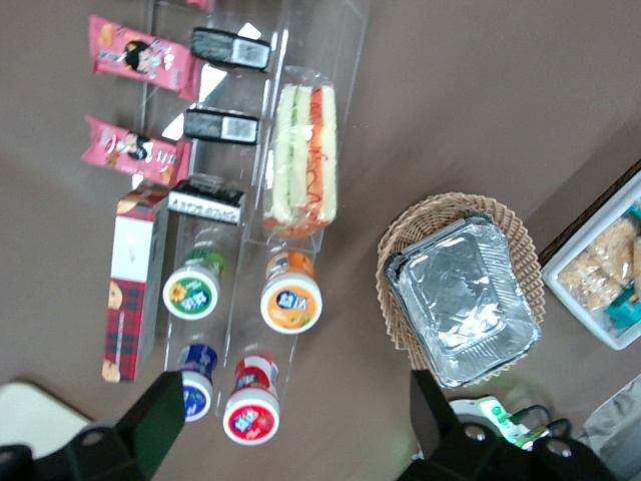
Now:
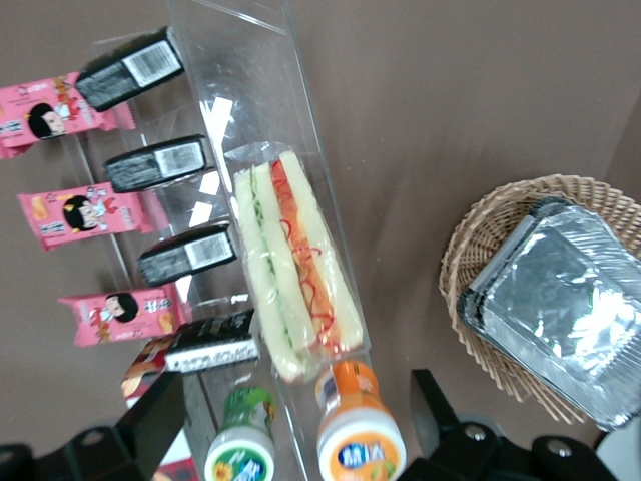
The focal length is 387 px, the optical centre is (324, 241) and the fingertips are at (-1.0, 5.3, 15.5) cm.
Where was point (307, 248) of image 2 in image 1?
[319, 152]
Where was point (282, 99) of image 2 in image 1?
[343, 49]
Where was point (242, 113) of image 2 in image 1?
[310, 44]
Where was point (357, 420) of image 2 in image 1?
[298, 278]
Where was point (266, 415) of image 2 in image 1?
[219, 272]
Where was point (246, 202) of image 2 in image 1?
[287, 106]
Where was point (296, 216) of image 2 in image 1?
[320, 130]
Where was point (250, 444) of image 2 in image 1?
[207, 280]
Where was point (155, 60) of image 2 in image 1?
out of view
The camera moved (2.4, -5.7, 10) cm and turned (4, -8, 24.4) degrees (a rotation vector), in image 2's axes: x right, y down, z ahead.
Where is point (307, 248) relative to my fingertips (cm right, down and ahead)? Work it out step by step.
Same point in image 1: (319, 152)
Lens distortion: small
Corrected for the turn = (319, 152) rotated by (-4, 8, -24.4) degrees = (341, 178)
Disparity in y = 178 − 248 = -70 px
Pixels from centre = 178 − 241 = -63 px
Depth = (focal length × move down − pixels from centre × move ahead) ÷ disparity = (387 × (-5.7) − (-63) × 10) ÷ (-70) = (-2205.9 − (-630)) ÷ (-70) = -1575.9 ÷ (-70) = 22.5 cm
Right of the camera = (x − centre x) × depth ÷ focal length = (307 − 324) × 22.5 ÷ 387 = -1.0 cm
Down from the camera = (y − centre y) × depth ÷ focal length = (248 − 241) × 22.5 ÷ 387 = 0.4 cm
From the fingertips = (right, down, depth) − fingertips = (-1.0, 0.4, 22.5) − (-1.0, 5.3, 15.5) = (0.0, -4.9, 7.0) cm
Is that point where the fingertips would close? no
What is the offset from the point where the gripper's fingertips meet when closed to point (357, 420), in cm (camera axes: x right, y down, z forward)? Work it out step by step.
Same point in image 1: (298, 278)
Lens distortion: small
Corrected for the turn = (298, 278) rotated by (-4, 8, -24.4) degrees = (374, 301)
Disparity in y = 301 − 420 = -119 px
Pixels from centre = 301 − 241 = 60 px
Depth = (focal length × move down − pixels from centre × move ahead) ÷ disparity = (387 × (-5.7) − 60 × 10) ÷ (-119) = (-2205.9 − 600) ÷ (-119) = -2805.9 ÷ (-119) = 23.6 cm
Right of the camera = (x − centre x) × depth ÷ focal length = (357 − 324) × 23.6 ÷ 387 = 2.0 cm
Down from the camera = (y − centre y) × depth ÷ focal length = (420 − 241) × 23.6 ÷ 387 = 10.9 cm
From the fingertips = (right, down, depth) − fingertips = (2.0, 10.9, 23.6) − (-1.0, 5.3, 15.5) = (3.0, 5.6, 8.1) cm
Is that point where the fingertips would close? no
